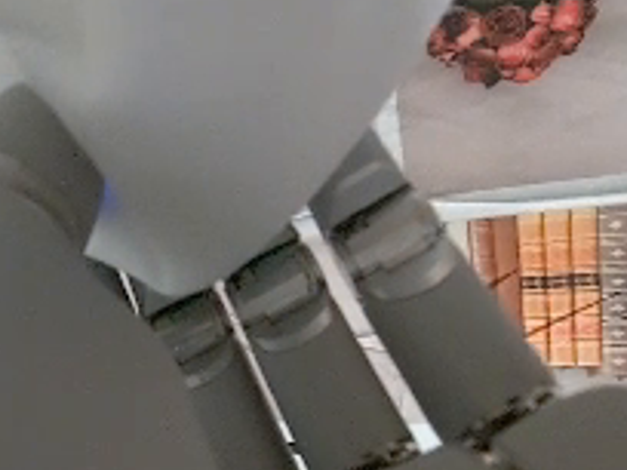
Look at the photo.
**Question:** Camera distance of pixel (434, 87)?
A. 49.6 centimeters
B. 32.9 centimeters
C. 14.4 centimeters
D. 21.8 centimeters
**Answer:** A

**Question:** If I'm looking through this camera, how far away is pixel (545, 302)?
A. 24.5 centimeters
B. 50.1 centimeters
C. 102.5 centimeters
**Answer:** B

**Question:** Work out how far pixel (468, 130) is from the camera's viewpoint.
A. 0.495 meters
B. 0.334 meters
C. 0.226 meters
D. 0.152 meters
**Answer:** A

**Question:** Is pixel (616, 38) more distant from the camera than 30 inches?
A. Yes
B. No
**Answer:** B

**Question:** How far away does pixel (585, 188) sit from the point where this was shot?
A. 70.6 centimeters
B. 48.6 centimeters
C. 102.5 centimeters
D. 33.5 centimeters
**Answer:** B

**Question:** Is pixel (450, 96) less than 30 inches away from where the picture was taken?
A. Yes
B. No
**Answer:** A

